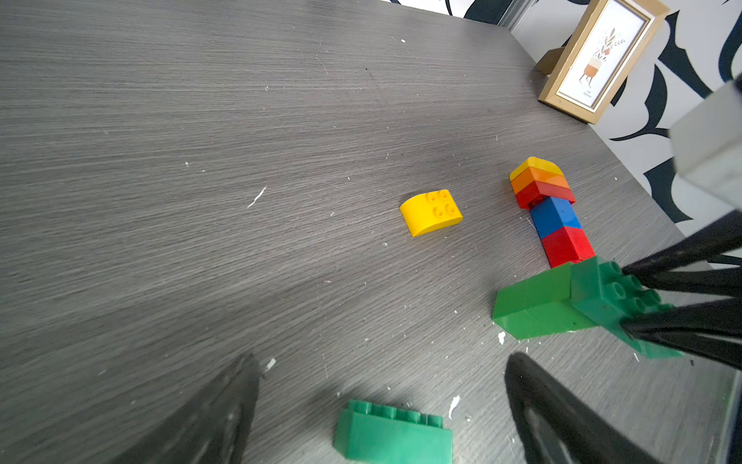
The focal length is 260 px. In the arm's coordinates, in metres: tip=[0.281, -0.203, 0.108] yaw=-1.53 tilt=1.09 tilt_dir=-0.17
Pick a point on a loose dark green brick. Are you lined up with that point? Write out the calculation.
Loose dark green brick: at (395, 434)
Where the gripper would land if lowered vertically: (326, 385)
Error right in the image ~ 0.033 m
Error up in the image ~ -0.022 m
Image right, in the arm's axes = (cos(yaw), sin(yaw)) = (cos(-1.53), sin(-1.53)) = (0.041, -0.999)
Image up, in the arm's axes = (-sin(yaw), cos(yaw)) = (0.999, 0.041)
Move = error right * image right + error up * image up = 0.033 * (0.041, -0.999) + (-0.022) * (0.999, 0.041) = (-0.021, -0.034) m
Goal = tip + move = (0.281, -0.203) + (-0.021, -0.034) = (0.260, -0.237) m
Length of the move = sqrt((-0.021)**2 + (-0.034)**2) = 0.040 m
Lined up (within 0.02 m)? 0.040 >= 0.02, so no
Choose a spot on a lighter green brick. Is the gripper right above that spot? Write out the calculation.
Lighter green brick: at (530, 306)
Where the gripper would land if lowered vertically: (326, 385)
Error right in the image ~ 0.144 m
Error up in the image ~ 0.050 m
Image right, in the arm's axes = (cos(yaw), sin(yaw)) = (cos(-1.53), sin(-1.53)) = (0.041, -0.999)
Image up, in the arm's axes = (-sin(yaw), cos(yaw)) = (0.999, 0.041)
Move = error right * image right + error up * image up = 0.144 * (0.041, -0.999) + 0.050 * (0.999, 0.041) = (0.056, -0.142) m
Goal = tip + move = (0.281, -0.203) + (0.056, -0.142) = (0.337, -0.345) m
Length of the move = sqrt(0.056**2 + (-0.142)**2) = 0.153 m
Lined up (within 0.02 m)? 0.153 >= 0.02, so no
